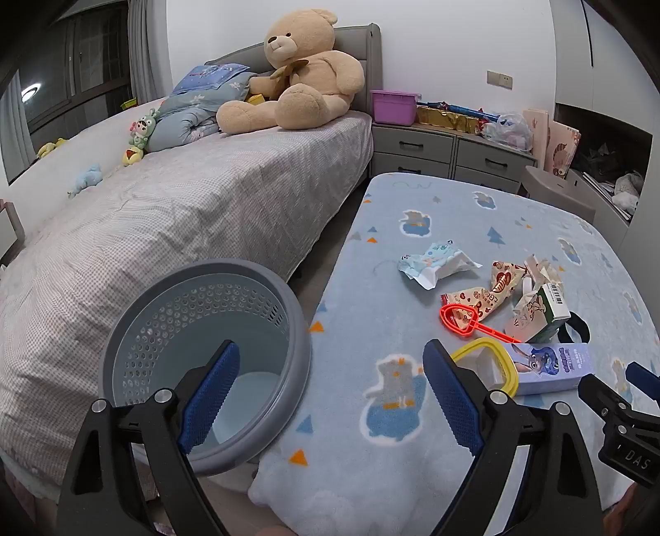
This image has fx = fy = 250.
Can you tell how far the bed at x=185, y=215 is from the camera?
40.8 cm
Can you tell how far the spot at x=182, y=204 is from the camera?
40.8 cm
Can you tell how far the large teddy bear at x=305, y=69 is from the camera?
97.3 cm
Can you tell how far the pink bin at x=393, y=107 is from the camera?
106.2 cm
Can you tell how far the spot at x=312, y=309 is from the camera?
84.9 cm
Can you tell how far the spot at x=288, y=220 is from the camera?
71.4 cm
